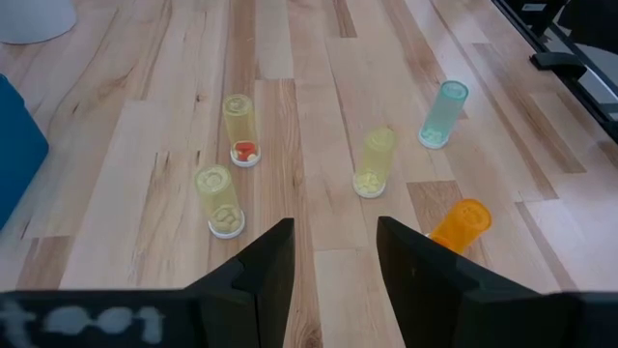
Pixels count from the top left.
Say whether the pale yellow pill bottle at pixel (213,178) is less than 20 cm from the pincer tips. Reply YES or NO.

YES.

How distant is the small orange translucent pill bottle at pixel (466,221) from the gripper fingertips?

About 11.2 cm.

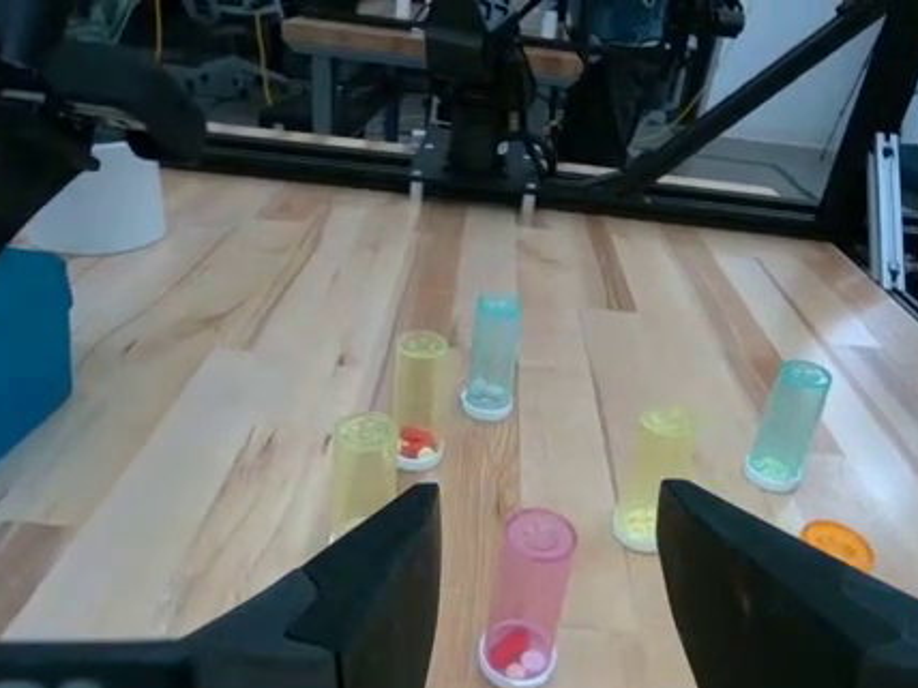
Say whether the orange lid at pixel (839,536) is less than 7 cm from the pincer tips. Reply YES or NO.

NO.

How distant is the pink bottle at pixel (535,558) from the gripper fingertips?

About 9.7 cm.

